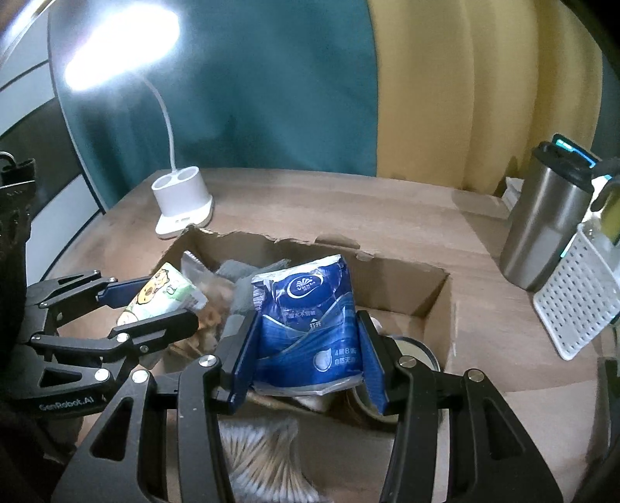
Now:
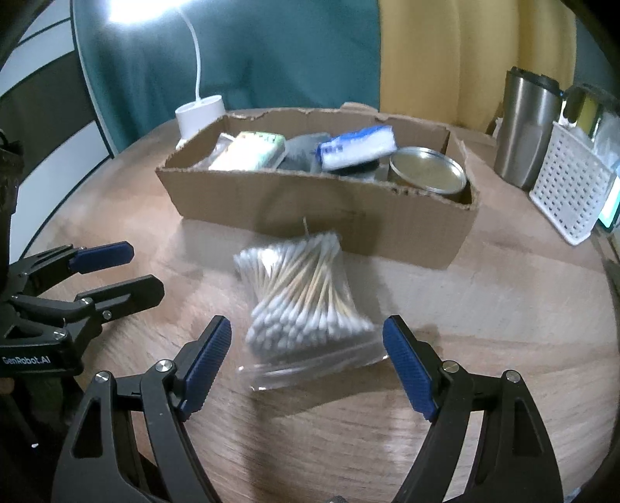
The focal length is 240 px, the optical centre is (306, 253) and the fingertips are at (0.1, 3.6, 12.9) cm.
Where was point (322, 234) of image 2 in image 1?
[281, 419]
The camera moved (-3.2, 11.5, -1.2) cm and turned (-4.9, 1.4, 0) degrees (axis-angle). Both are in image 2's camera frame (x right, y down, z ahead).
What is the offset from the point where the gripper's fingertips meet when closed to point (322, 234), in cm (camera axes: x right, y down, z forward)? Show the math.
Same point in image 1: (281, 419)
Lens distortion: too large to triangulate
Estimated depth ≈ 15.8 cm
Right of the camera = (x - centre x) * depth / focal length = (322 - 306) * 15.8 / 240 = 1.1 cm
Down from the camera = (y - centre y) * depth / focal length = (234 - 253) * 15.8 / 240 = -1.3 cm
From the fingertips = (right, down, depth) - fingertips = (1.1, -1.3, 15.8) - (0.1, 3.6, 12.9) = (1.0, -4.9, 2.9) cm
Would the fingertips close on that exact spot? no
